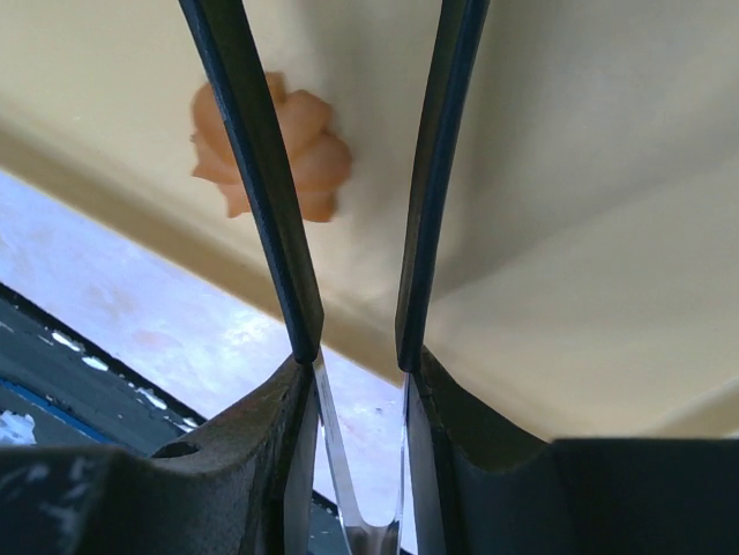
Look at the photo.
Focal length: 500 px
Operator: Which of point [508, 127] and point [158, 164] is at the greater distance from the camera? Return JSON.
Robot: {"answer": "point [158, 164]"}
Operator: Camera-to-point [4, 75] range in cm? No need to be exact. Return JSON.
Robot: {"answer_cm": 14}
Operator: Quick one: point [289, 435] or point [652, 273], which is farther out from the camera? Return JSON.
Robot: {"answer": "point [652, 273]"}
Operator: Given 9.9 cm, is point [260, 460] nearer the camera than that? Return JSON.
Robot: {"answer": true}
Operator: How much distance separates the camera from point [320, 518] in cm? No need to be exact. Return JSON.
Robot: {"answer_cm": 30}
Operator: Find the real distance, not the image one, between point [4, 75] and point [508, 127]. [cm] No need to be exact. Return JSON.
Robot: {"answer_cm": 14}
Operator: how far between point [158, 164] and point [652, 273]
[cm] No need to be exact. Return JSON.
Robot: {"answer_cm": 15}
